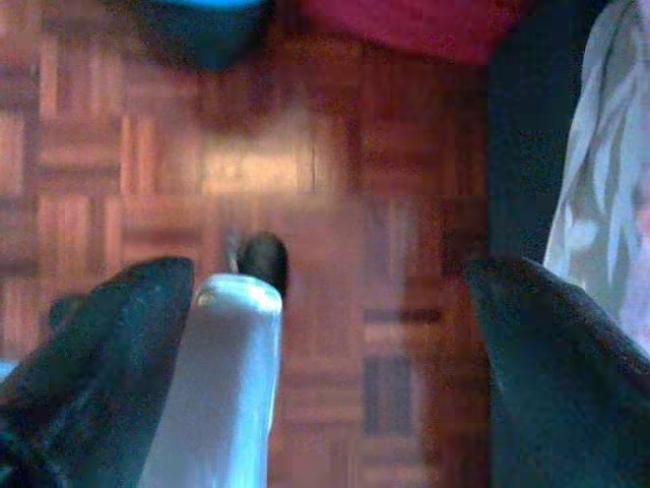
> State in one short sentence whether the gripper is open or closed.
The gripper is open.
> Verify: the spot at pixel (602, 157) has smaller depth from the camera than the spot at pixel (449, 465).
yes
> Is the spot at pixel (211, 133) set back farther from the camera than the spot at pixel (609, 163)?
yes
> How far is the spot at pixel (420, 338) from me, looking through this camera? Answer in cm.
66.2 cm
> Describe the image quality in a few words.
dim, blurry and grainy
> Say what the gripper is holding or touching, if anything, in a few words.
nothing clearly held; a pale cylindrical object is beside the left finger
